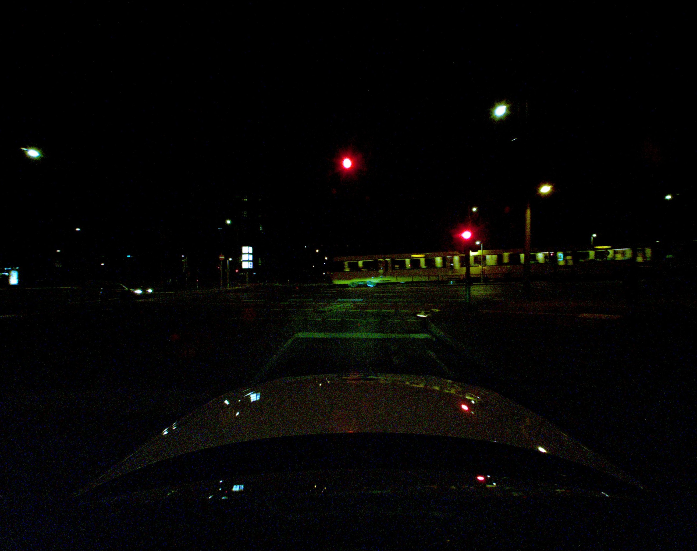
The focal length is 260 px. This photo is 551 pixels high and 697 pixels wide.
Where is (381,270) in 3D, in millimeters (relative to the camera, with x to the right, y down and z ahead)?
(3033, -368, 28115)

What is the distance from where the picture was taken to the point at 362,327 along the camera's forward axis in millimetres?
7513

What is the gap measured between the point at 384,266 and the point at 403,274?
2.17 m

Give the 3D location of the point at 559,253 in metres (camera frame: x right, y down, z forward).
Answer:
(21.05, -2.11, 26.58)

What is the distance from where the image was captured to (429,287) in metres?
23.9

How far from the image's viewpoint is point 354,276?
2844 cm

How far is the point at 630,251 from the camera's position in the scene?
25929 mm

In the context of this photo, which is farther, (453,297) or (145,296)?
(145,296)

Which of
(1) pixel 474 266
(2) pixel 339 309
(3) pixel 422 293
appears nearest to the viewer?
(2) pixel 339 309

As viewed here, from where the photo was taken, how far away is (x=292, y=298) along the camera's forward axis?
57.3ft

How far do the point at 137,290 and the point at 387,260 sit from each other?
23.1m

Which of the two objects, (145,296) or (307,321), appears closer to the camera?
(307,321)

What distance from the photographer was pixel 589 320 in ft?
23.5

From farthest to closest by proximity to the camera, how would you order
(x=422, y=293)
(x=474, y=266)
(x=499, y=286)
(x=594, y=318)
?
1. (x=474, y=266)
2. (x=499, y=286)
3. (x=422, y=293)
4. (x=594, y=318)

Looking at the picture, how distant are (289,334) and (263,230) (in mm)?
64361

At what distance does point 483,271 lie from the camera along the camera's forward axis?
26.4 m

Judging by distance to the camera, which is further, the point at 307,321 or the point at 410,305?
the point at 410,305

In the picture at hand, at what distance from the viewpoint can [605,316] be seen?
753cm

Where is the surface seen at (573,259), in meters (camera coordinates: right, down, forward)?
(22.30, -1.41, 26.44)

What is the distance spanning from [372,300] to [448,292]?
7109 millimetres

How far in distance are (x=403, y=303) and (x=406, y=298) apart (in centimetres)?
249

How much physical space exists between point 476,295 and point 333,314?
36.2 feet

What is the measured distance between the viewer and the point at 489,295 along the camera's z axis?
54.2 ft
